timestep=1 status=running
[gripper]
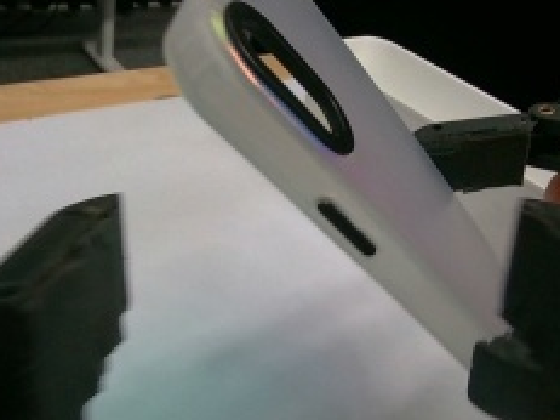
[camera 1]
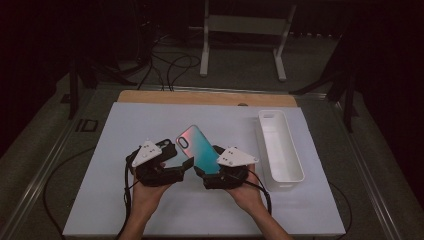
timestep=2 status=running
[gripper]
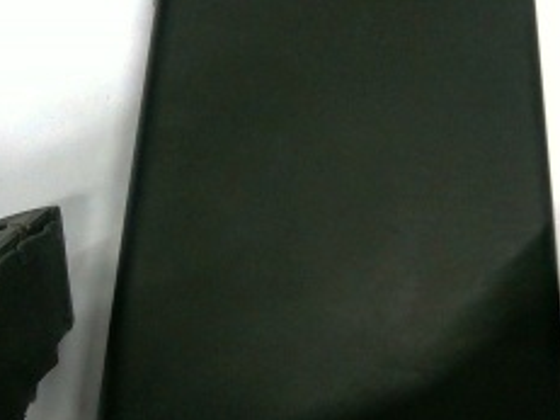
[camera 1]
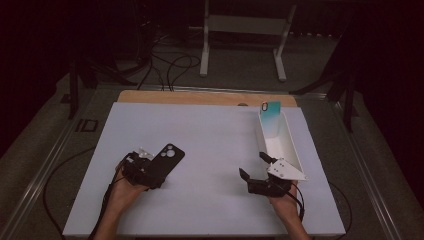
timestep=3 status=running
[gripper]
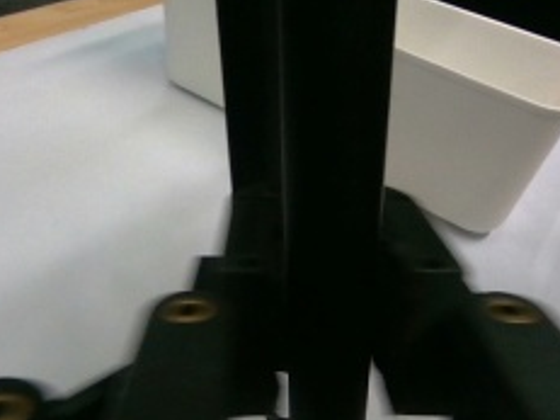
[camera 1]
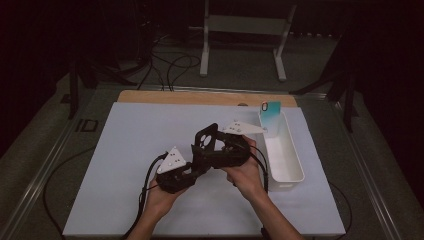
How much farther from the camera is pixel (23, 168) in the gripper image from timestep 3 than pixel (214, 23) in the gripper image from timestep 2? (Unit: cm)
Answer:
19.3 centimeters.
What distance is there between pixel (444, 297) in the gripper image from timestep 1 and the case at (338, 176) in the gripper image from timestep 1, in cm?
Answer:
3.7 centimeters.
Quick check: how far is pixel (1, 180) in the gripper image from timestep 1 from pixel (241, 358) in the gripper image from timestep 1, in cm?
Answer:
20.7 centimeters.
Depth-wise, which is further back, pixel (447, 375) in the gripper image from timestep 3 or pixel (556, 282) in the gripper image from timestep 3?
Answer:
Pixel (556, 282) in the gripper image from timestep 3.
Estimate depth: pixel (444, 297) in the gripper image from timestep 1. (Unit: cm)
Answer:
10.7 centimeters.
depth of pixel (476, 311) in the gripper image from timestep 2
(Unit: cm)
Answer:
8.9 centimeters.
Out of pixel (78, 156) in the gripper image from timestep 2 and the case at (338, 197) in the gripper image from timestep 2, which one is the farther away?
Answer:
Pixel (78, 156) in the gripper image from timestep 2.
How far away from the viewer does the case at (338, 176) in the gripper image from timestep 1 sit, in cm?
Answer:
9.0 centimeters.
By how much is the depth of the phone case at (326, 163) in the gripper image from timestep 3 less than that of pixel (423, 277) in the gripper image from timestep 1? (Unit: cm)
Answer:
3.7 centimeters.
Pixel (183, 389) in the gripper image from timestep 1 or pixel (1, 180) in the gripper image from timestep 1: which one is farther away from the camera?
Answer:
Pixel (1, 180) in the gripper image from timestep 1.
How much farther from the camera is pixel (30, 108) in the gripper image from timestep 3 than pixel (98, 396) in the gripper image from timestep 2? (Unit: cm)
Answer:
26.8 centimeters.
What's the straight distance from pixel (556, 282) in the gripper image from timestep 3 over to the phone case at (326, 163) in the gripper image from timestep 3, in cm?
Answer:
28.9 centimeters.
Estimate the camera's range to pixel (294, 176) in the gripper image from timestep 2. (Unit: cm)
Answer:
9.4 centimeters.
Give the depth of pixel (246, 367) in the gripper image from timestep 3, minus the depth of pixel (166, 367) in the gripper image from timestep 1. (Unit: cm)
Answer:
-18.8 centimeters.
